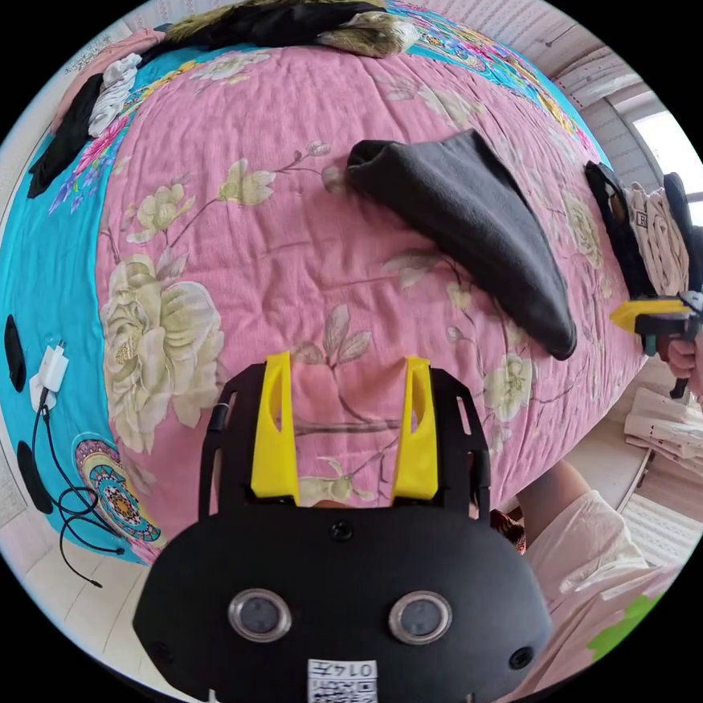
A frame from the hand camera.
> Let me know the depth of the bed seen at <299, 225>. Answer in cm.
As far as I can tell, the bed seen at <299, 225> is 16.5 cm from the camera.
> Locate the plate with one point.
I don't see any plate in this image.
